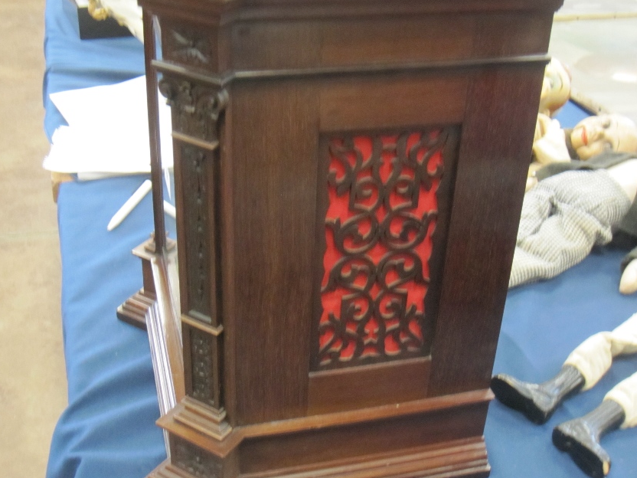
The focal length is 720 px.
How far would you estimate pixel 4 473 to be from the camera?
4.61ft

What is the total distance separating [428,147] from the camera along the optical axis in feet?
2.12

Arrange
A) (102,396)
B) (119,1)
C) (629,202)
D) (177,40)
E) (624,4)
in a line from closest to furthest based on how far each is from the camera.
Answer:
(177,40), (102,396), (629,202), (119,1), (624,4)

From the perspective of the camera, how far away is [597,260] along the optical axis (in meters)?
1.25

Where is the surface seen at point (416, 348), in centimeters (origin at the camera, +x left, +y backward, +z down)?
(-10, -75, 11)

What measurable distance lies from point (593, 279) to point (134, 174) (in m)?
0.85

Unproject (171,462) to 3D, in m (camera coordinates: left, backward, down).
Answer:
(0.16, -0.76, 0.24)

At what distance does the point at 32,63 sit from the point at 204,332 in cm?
296

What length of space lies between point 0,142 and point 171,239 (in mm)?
1843

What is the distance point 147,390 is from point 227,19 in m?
0.57

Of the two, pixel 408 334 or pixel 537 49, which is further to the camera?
pixel 408 334

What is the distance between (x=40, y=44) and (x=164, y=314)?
117 inches

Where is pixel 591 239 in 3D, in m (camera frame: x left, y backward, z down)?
(-0.46, -1.22, 0.00)

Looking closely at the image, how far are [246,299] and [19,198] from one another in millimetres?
1878

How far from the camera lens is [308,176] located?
0.62m

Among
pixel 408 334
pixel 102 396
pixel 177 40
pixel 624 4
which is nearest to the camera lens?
pixel 177 40

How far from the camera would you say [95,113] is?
4.91 ft

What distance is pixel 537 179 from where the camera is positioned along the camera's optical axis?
1361 millimetres

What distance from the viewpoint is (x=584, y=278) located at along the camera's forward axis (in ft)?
3.92

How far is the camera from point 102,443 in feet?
2.76

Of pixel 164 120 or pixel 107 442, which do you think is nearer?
pixel 107 442

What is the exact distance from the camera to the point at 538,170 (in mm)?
1367

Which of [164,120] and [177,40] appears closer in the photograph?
[177,40]
